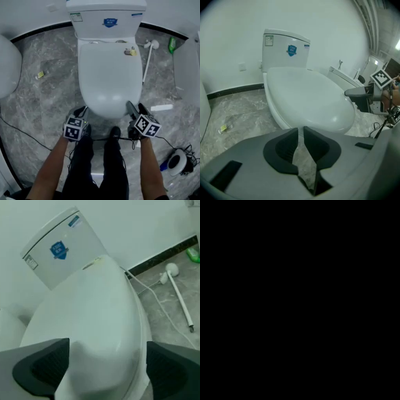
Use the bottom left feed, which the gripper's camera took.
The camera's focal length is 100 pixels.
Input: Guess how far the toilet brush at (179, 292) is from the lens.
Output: The toilet brush at (179, 292) appears at a camera distance of 0.515m.
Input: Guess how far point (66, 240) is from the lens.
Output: Point (66, 240) appears at a camera distance of 0.367m.
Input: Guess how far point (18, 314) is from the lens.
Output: Point (18, 314) appears at a camera distance of 1.149m.
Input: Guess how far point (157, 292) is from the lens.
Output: Point (157, 292) appears at a camera distance of 0.658m.
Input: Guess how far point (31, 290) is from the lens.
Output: Point (31, 290) appears at a camera distance of 0.952m.
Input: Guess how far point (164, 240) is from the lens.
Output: Point (164, 240) appears at a camera distance of 0.711m.
